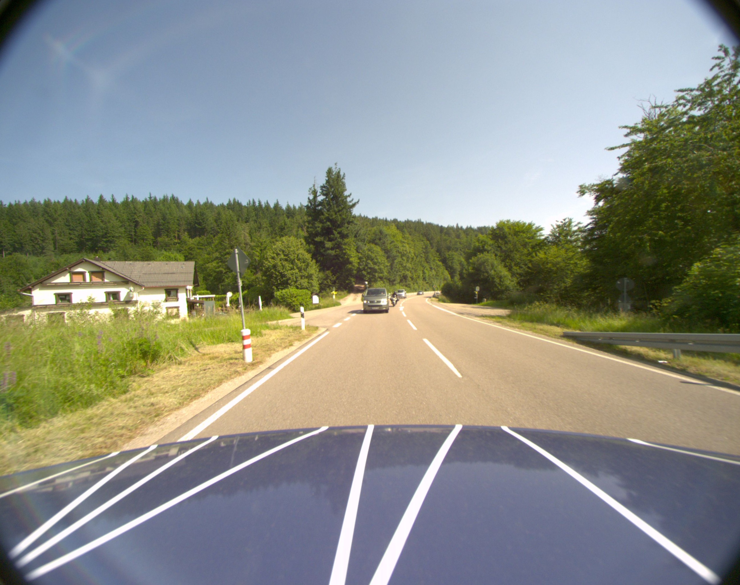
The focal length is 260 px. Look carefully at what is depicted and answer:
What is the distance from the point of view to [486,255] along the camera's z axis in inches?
1694

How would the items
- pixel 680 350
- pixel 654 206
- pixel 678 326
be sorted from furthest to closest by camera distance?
pixel 654 206
pixel 678 326
pixel 680 350

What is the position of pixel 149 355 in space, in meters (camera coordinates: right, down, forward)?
(-5.03, 1.37, 5.90)

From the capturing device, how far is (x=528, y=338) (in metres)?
8.81

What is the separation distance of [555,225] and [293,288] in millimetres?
48566

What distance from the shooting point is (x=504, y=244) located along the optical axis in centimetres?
4999

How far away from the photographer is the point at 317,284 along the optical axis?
4825 cm

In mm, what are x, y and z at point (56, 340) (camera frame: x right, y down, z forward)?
(-6949, 1002, 5737)

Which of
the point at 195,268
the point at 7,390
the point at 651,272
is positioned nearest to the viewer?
the point at 7,390

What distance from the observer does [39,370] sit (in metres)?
4.06

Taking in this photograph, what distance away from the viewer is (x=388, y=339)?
9.24m

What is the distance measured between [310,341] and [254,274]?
60.7m

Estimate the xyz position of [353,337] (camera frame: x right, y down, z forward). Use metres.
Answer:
(-0.68, 1.59, 9.88)

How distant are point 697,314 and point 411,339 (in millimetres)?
8179

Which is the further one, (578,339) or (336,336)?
(336,336)

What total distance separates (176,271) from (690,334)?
164 ft

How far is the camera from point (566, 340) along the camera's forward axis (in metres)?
8.09

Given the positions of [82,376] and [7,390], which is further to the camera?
[82,376]

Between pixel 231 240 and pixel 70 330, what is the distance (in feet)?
241

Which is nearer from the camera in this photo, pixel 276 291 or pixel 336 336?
pixel 336 336

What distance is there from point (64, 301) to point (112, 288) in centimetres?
485

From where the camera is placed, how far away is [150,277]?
36941 mm

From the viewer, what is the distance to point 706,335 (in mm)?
6581
